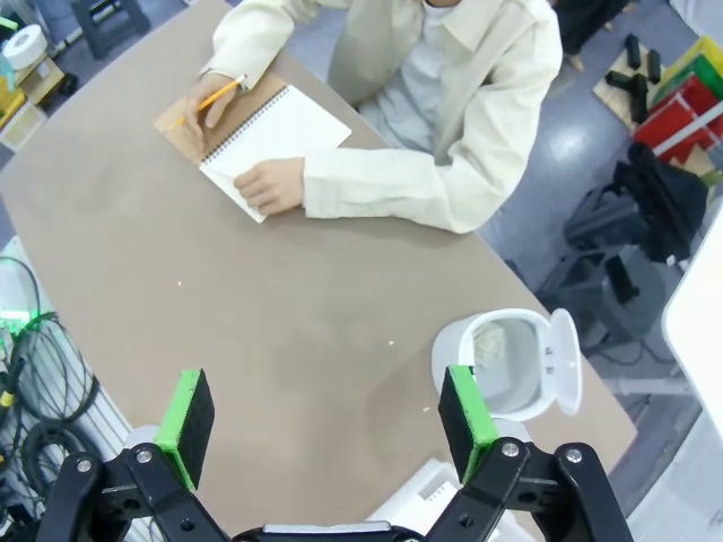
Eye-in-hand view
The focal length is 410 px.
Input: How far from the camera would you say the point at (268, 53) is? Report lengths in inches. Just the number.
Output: 23.9
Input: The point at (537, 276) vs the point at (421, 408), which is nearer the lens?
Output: point at (421, 408)
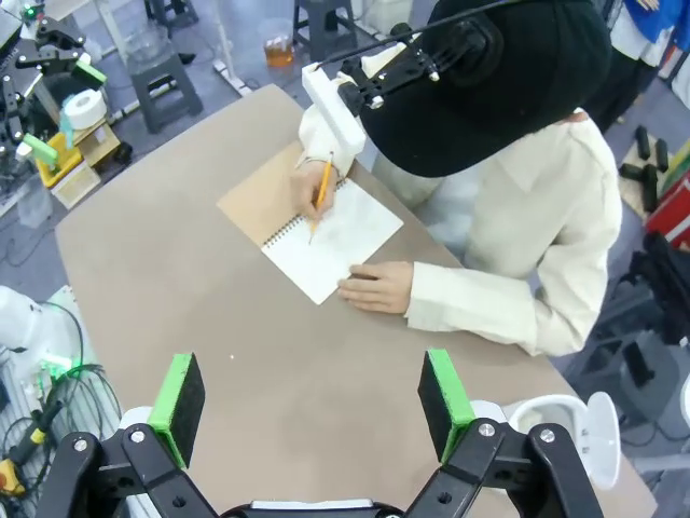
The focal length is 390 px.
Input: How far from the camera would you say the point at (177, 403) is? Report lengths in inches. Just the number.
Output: 4.0
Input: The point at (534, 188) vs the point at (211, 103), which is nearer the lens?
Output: point at (534, 188)
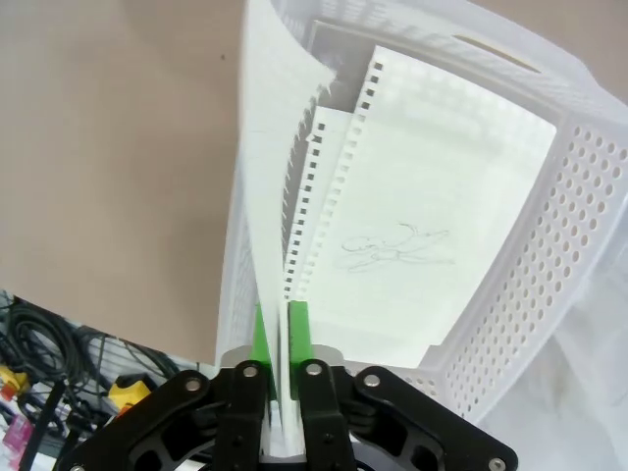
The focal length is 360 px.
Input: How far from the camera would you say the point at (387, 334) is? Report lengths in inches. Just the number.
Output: 11.7
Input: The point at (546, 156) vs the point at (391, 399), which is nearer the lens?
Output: point at (391, 399)
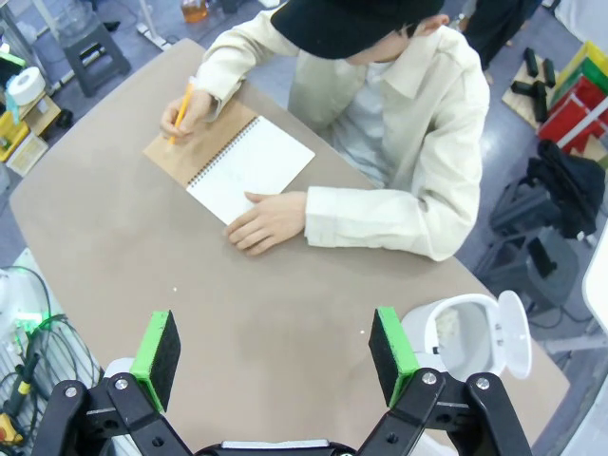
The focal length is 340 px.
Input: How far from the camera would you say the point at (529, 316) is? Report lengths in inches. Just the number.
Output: 49.8
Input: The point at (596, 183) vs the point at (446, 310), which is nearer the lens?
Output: point at (446, 310)
